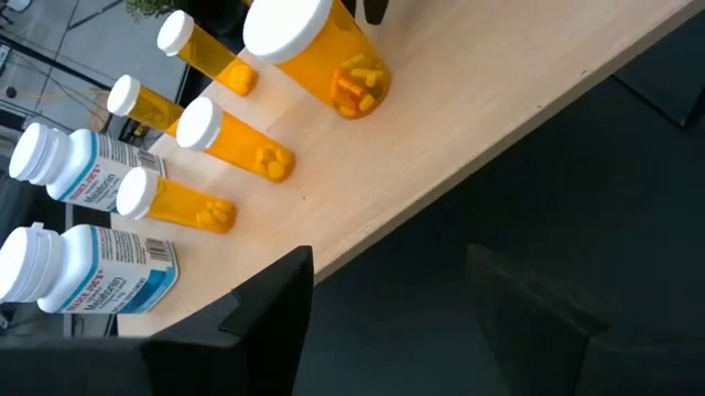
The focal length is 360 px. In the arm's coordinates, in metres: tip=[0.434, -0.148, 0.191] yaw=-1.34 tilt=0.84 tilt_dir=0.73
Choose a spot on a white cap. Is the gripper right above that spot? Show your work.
White cap: pixel (284, 22)
Where the gripper would land: (491, 306)
Gap right in the picture ≈ -0.035 m
Gap up in the picture ≈ 0.101 m
Picture right, in the arm's axes = (cos(yaw), sin(yaw)) = (cos(-1.34), sin(-1.34)) = (0.229, -0.973)
Picture up, in the arm's axes = (-sin(yaw), cos(yaw)) = (0.973, 0.229)
Move = gap right × picture right + gap up × picture up = -0.035 × (0.229, -0.973) + 0.101 × (0.973, 0.229) = (0.090, 0.057) m
Goal = tip + move = (0.434, -0.148) + (0.090, 0.057) = (0.524, -0.091) m
Distance to move = √(0.090² + 0.057²) = 0.107 m
Lined up (within 0.02 m)? 0.107 ≥ 0.02, so no
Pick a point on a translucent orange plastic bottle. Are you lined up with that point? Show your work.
Translucent orange plastic bottle: pixel (155, 198)
Where the gripper would land: (491, 306)
Gap right in the picture ≈ -0.132 m
Gap up in the picture ≈ 0.047 m
Picture right, in the arm's axes = (cos(yaw), sin(yaw)) = (cos(-1.34), sin(-1.34)) = (0.229, -0.973)
Picture up, in the arm's axes = (-sin(yaw), cos(yaw)) = (0.973, 0.229)
Move = gap right × picture right + gap up × picture up = -0.132 × (0.229, -0.973) + 0.047 × (0.973, 0.229) = (0.016, 0.139) m
Goal = tip + move = (0.434, -0.148) + (0.016, 0.139) = (0.450, -0.009) m
Distance to move = √(0.016² + 0.139²) = 0.140 m
Lined up (within 0.02 m)? 0.140 ≥ 0.02, so no
